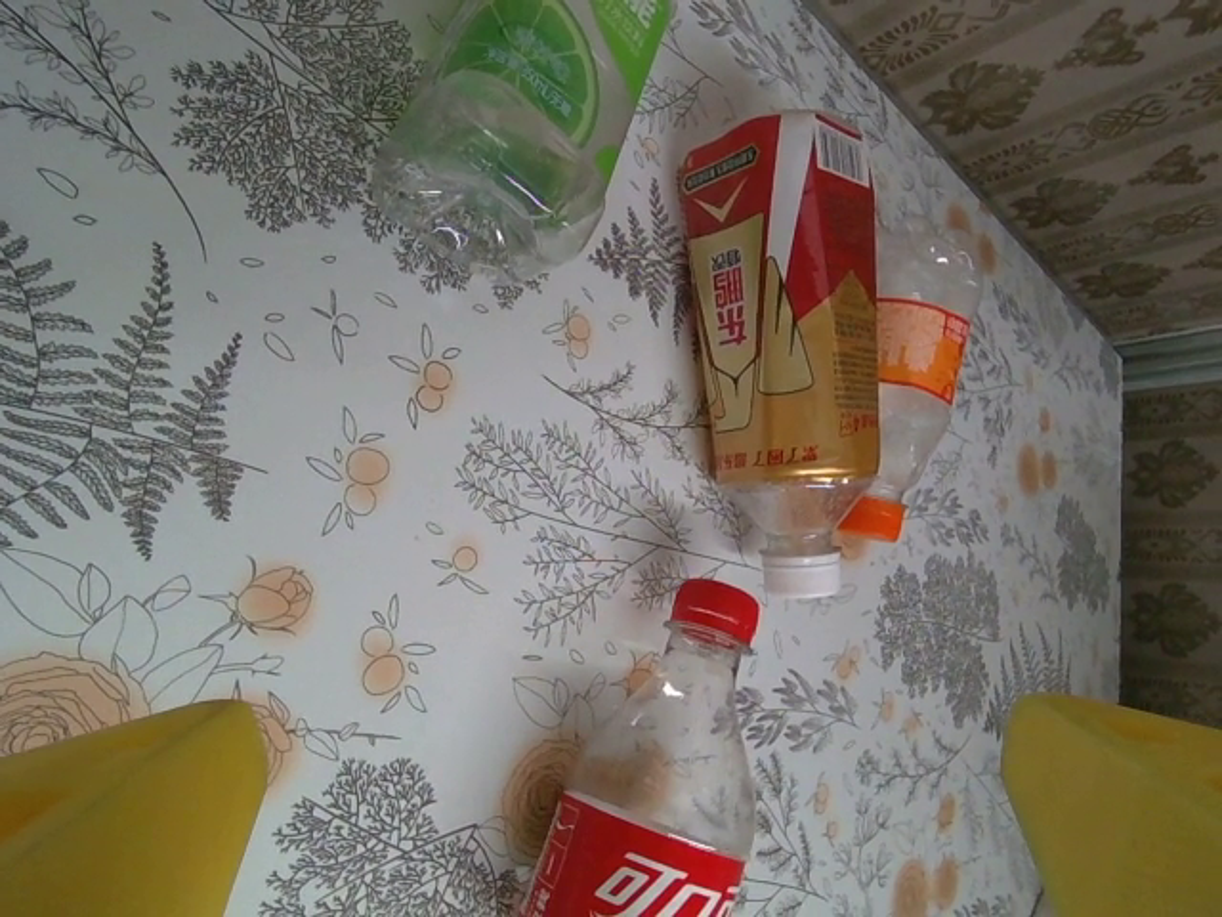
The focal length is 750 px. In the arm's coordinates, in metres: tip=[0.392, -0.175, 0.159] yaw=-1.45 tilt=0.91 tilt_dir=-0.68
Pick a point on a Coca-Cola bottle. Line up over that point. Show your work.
Coca-Cola bottle: pixel (652, 835)
Going straight down, the gripper lands at: (272, 643)
Gap right in the image ≈ 0.089 m
Gap up in the image ≈ -0.056 m
Image right, in the arm's axes = (cos(yaw), sin(yaw)) = (cos(-1.45), sin(-1.45)) = (0.121, -0.993)
Image up, in the arm's axes = (-sin(yaw), cos(yaw)) = (0.993, 0.121)
Move = gap right × image right + gap up × image up = 0.089 × (0.121, -0.993) + (-0.056) × (0.993, 0.121) = (-0.045, -0.095) m
New position = tip + move = (0.392, -0.175) + (-0.045, -0.095) = (0.347, -0.270) m
Length of the move = √((-0.045)² + (-0.095)²) = 0.105 m
Lined up before the move (within 0.02 m)? 0.105 ≥ 0.02, so no
